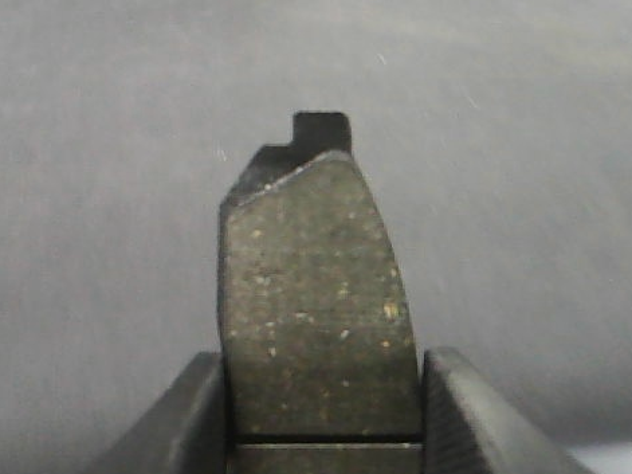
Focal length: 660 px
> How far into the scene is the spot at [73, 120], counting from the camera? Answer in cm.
About 49.1 centimetres
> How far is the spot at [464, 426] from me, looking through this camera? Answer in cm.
About 9.2 centimetres
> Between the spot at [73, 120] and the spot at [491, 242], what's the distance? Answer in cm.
About 31.3 centimetres
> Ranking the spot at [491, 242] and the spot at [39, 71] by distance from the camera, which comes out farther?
The spot at [39, 71]
